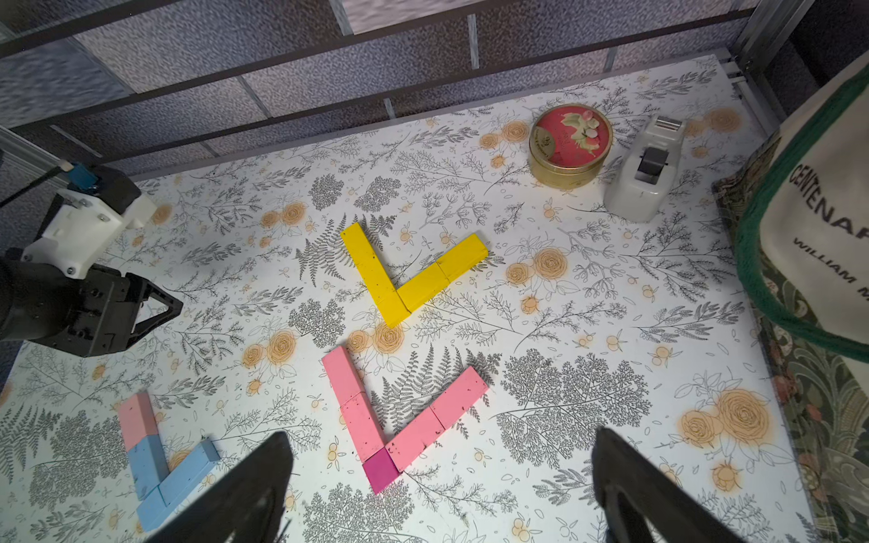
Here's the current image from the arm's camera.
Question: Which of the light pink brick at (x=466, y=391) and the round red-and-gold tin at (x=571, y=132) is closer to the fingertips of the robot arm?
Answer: The light pink brick

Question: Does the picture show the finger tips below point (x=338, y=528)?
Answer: No

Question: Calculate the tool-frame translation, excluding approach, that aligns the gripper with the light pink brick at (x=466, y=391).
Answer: 2.8 cm right, 16.5 cm down

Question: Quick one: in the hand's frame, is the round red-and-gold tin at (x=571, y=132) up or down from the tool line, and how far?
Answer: 6.4 cm up

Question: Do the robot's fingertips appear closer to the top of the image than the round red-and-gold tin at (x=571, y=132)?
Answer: No

